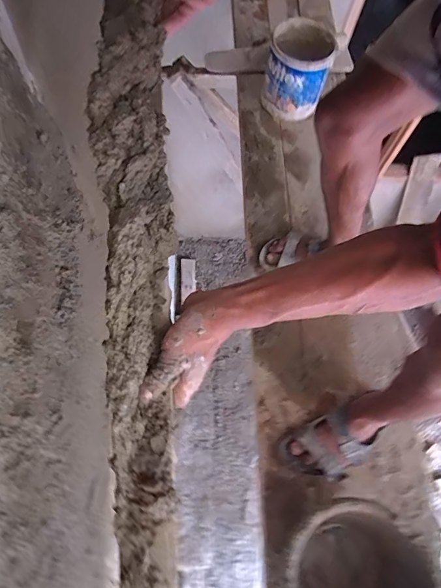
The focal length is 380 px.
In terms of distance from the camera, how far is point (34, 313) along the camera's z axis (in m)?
0.401

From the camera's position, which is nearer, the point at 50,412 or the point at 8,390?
the point at 8,390

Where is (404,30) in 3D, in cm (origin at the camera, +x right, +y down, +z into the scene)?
(24.4, -34.9, 50.8)

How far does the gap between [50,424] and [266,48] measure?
4.159ft

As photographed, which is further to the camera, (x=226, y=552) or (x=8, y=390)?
(x=226, y=552)

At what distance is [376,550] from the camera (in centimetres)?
77.7

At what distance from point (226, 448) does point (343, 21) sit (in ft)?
8.119

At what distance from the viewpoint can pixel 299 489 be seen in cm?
78.8

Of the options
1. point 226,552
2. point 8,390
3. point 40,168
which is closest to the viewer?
point 8,390

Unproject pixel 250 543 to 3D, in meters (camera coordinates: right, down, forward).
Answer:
(0.193, 1.589, 2.440)

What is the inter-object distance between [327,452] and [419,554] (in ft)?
0.788

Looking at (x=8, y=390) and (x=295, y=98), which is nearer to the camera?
(x=8, y=390)

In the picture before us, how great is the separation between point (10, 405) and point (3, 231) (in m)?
0.157

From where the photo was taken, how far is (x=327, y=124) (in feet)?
1.968

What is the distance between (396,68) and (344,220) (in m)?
0.324

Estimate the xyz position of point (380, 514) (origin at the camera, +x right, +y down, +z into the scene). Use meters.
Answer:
(0.266, 0.367, 0.638)

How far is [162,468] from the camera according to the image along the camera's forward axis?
365 millimetres

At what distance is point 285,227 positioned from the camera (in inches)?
40.64

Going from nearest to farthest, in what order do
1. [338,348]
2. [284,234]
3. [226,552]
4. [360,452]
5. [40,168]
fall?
[40,168] < [360,452] < [338,348] < [284,234] < [226,552]

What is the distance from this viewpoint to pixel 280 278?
14.78 inches

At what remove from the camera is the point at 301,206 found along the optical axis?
1.061 metres

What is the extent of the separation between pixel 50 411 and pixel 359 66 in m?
0.637

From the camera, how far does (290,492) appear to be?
787mm
